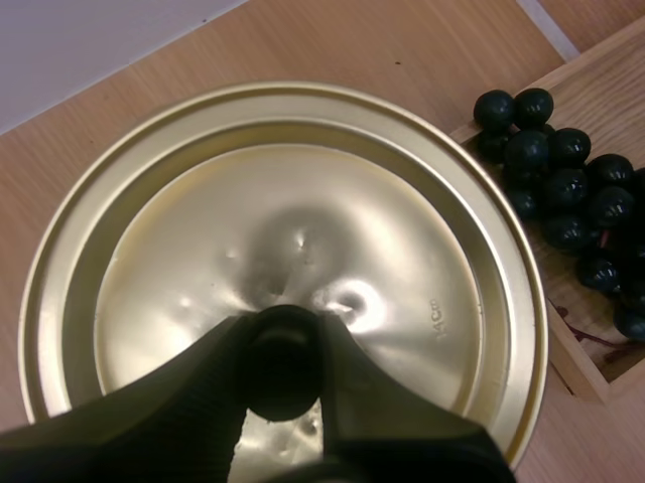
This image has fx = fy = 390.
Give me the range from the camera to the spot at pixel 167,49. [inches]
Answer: It's roughly 9.6 inches from the lens.
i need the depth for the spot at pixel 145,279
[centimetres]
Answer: About 14.8 centimetres.
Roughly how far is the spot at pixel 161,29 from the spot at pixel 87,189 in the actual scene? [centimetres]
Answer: Best guess: 15.6 centimetres.
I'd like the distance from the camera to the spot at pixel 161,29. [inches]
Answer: Somewhere near 9.7 inches.
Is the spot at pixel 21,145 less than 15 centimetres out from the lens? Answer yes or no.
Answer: no
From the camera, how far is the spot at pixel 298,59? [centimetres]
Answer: I'd estimate 24.7 centimetres.
